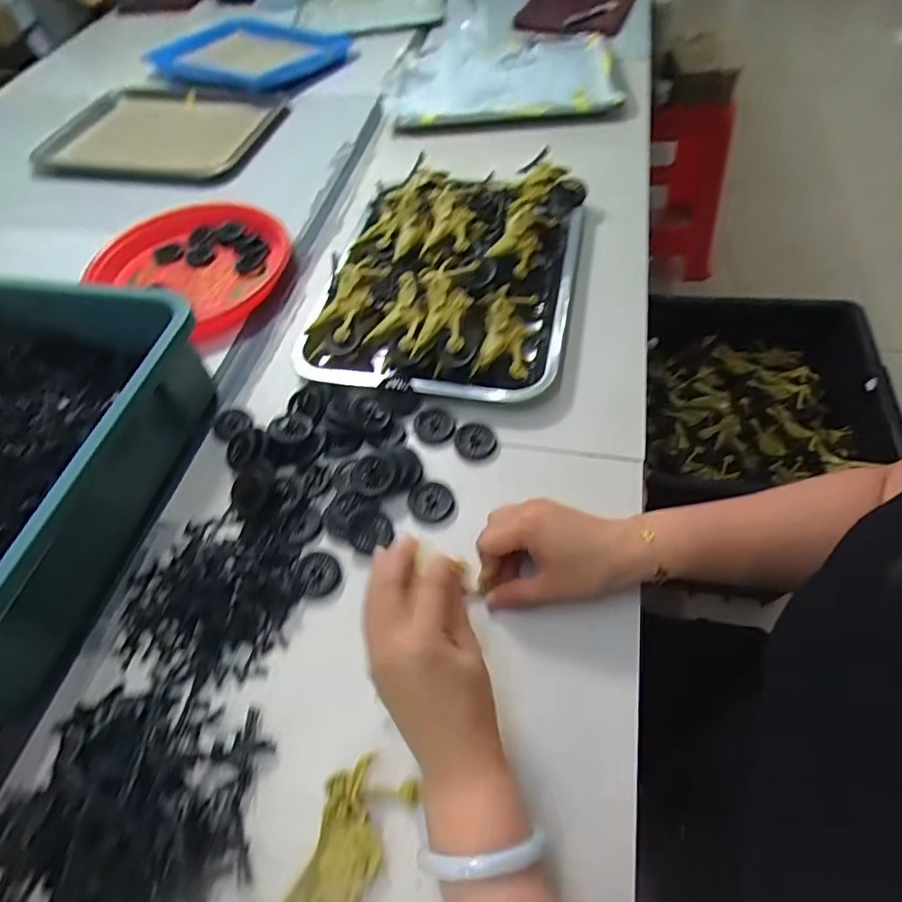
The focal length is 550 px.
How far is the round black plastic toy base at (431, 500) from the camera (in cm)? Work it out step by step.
Endpoints: (407, 502), (455, 502)
True size: about 4.0 cm
Apparent size = 455 - 407 = 48 px
Depth = focal length * true size / apparent size = 550 * 4.0 / 48 = 45.8 cm
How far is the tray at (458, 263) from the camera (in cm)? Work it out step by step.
Endpoints: (293, 351), (562, 351)
True size: about 29.4 cm
Apparent size = 562 - 293 = 269 px
Depth = focal length * true size / apparent size = 550 * 29.4 / 269 = 60.1 cm
